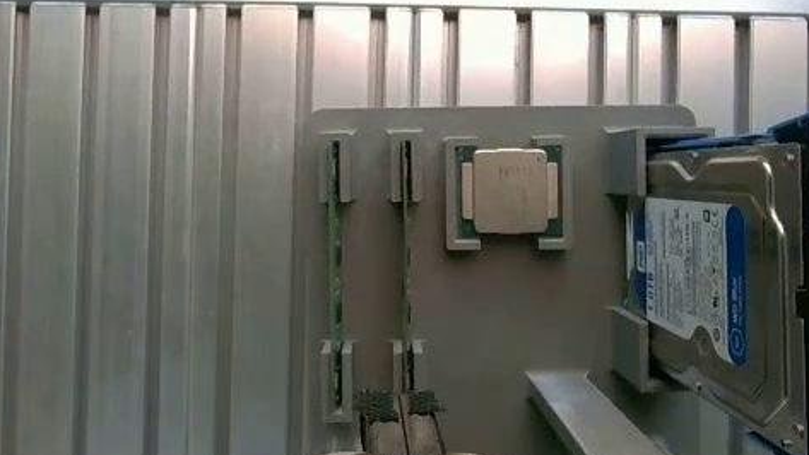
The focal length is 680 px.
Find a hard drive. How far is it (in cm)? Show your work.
Position in the image: (751, 307)
Opposite edges: (748, 141), (753, 430)
Span in pixels = sqrt((753 - 748)^2 + (430 - 141)^2) = 289 px
True span ≈ 10.2 cm
Depth = focal length * true span / span in pixels = 680 * 10.2 / 289 = 24.0 cm
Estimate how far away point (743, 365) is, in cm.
24.1
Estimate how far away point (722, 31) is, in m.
0.366
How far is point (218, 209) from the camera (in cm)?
36.9
